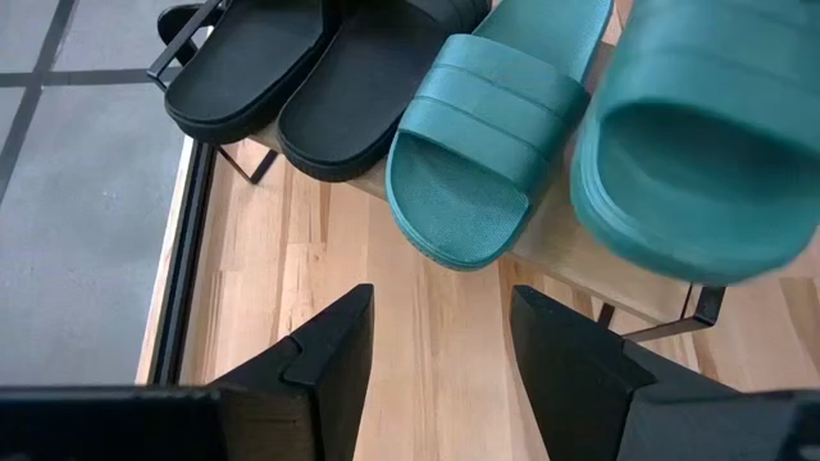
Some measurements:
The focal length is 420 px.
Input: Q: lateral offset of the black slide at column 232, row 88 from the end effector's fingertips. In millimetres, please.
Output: 141 millimetres left
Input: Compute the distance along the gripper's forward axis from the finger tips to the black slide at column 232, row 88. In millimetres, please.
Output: 219 millimetres
